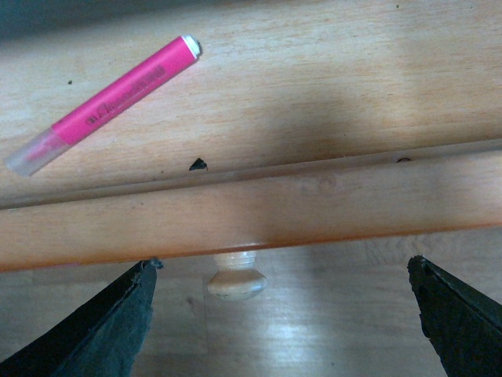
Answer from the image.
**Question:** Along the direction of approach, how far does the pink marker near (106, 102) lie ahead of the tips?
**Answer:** 0.111 meters

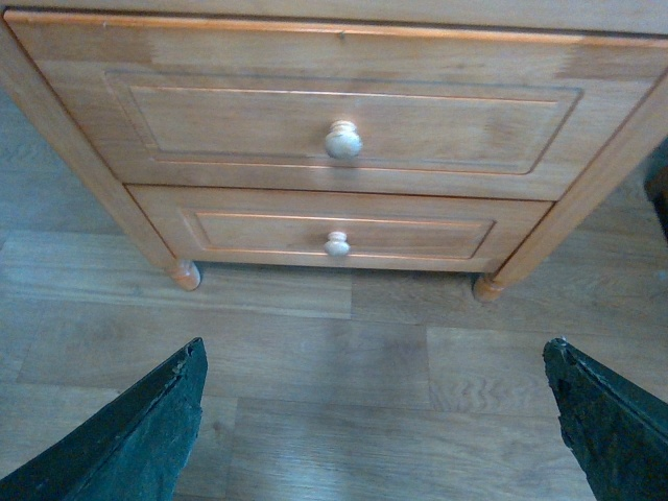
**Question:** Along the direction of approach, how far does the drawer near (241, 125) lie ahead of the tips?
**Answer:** 0.218 meters

